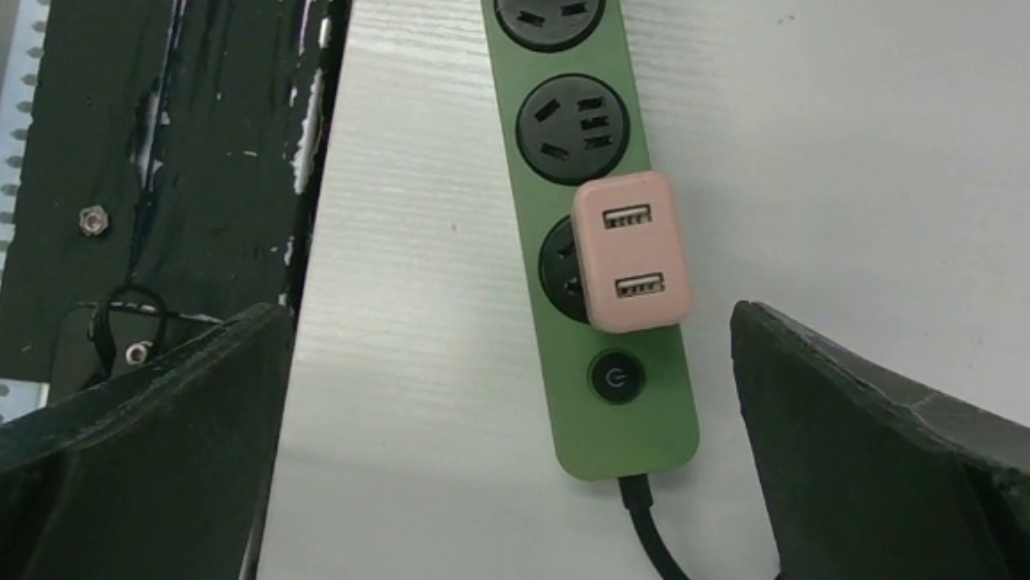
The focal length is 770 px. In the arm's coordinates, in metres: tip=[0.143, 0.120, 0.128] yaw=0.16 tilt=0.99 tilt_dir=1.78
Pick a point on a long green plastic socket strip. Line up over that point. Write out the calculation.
Long green plastic socket strip: pixel (625, 440)
Going straight down, the gripper lands at: (533, 313)
Error right in the image ≈ 0.028 m
Error up in the image ≈ -0.039 m
Image right, in the arm's axes = (cos(yaw), sin(yaw)) = (cos(0.16), sin(0.16)) = (0.987, 0.159)
Image up, in the arm's axes = (-sin(yaw), cos(yaw)) = (-0.159, 0.987)
Move = error right × image right + error up × image up = 0.028 × (0.987, 0.159) + (-0.039) × (-0.159, 0.987) = (0.034, -0.034) m
New position = tip + move = (0.143, 0.120) + (0.034, -0.034) = (0.177, 0.086) m
Distance to move = √(0.034² + (-0.034)²) = 0.048 m
Lined up to begin with (within 0.02 m)? 0.048 ≥ 0.02, so no
